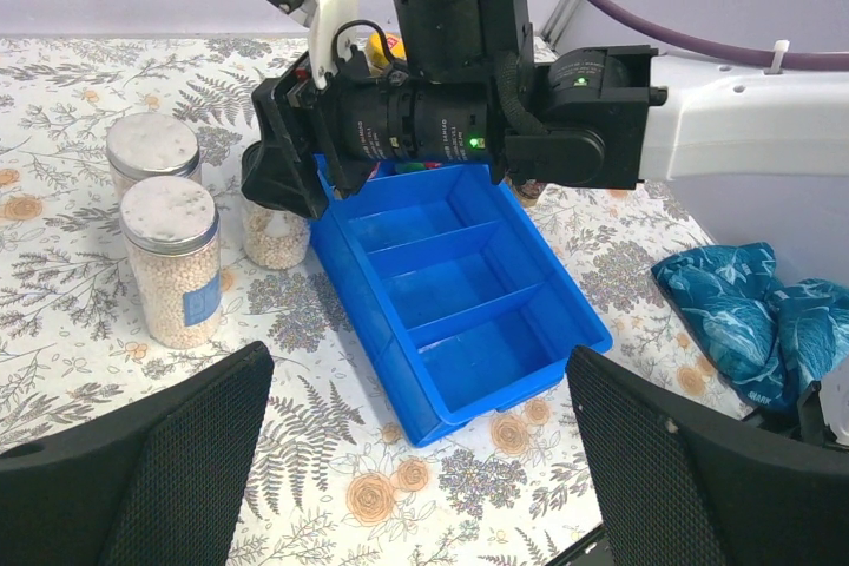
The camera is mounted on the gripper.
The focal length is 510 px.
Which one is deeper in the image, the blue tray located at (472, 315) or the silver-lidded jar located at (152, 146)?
The blue tray is farther.
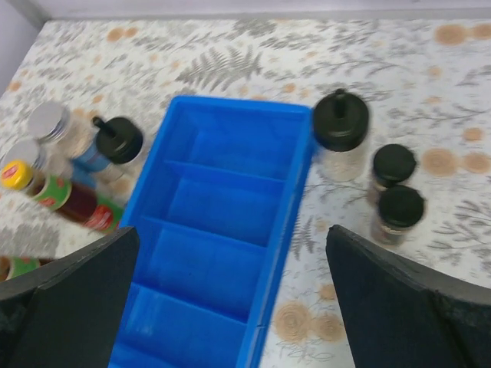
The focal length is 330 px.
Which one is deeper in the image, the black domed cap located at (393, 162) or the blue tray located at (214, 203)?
The blue tray is farther.
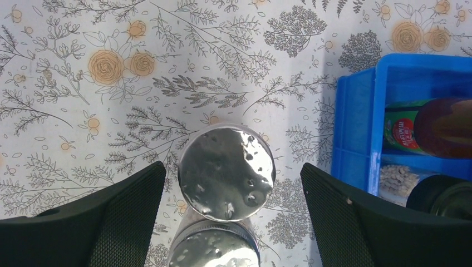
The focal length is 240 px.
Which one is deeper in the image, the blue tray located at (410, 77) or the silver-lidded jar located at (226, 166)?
The blue tray is farther.
